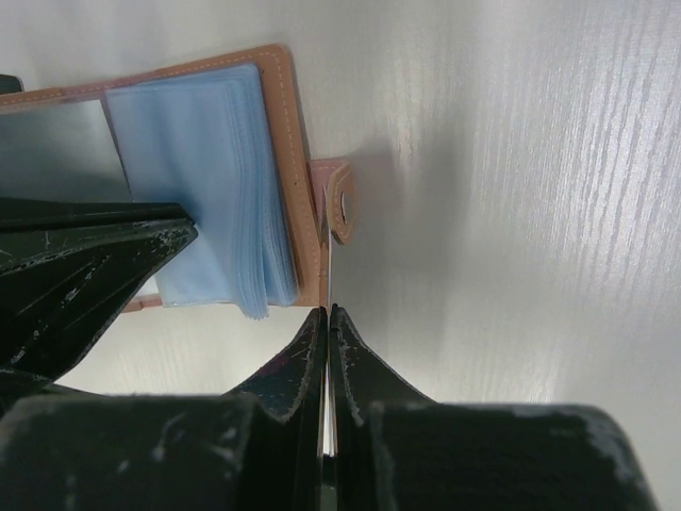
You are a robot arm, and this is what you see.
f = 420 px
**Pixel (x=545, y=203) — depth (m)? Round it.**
0.14 m

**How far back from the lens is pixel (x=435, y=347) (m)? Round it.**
0.17 m

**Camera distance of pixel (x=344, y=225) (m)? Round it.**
0.16 m

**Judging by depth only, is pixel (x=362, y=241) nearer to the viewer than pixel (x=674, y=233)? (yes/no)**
No

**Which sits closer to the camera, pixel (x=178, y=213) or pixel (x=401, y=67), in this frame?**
Pixel (x=401, y=67)

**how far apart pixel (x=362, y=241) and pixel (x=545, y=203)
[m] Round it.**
0.07 m

